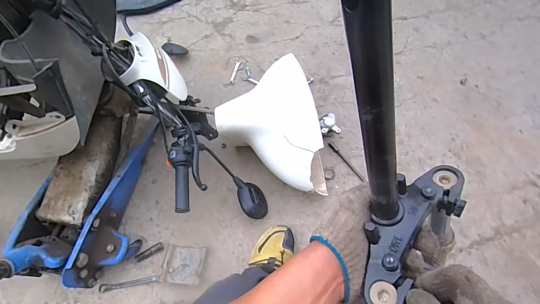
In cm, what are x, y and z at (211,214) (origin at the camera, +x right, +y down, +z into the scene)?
(-18.1, 19.2, 89.3)

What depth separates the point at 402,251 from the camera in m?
0.285

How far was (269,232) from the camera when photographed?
797 millimetres

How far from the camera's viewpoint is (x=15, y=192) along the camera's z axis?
964mm

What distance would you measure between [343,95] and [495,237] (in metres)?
0.623

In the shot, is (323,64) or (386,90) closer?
(386,90)

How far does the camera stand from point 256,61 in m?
1.158

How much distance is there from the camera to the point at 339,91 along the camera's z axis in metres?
1.056

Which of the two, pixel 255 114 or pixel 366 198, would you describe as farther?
pixel 255 114

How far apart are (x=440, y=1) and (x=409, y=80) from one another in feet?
1.688

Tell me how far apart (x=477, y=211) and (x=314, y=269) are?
0.836 meters

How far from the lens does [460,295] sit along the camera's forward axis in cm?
24.1

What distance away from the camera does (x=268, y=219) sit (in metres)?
0.861

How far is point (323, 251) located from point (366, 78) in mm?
183

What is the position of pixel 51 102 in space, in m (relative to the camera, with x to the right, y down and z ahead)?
(-0.374, -0.084, 0.496)

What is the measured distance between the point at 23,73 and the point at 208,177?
1.754 ft

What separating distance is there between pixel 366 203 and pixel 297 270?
9.7 centimetres

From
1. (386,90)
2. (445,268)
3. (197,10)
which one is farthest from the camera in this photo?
(197,10)

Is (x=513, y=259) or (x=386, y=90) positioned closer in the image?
(x=386, y=90)

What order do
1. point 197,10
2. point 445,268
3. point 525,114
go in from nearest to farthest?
point 445,268 → point 525,114 → point 197,10

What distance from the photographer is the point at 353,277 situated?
28.5 cm

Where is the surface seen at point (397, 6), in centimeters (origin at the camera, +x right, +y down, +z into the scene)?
(63.9, -73.0, 145.6)

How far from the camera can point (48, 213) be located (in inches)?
29.73
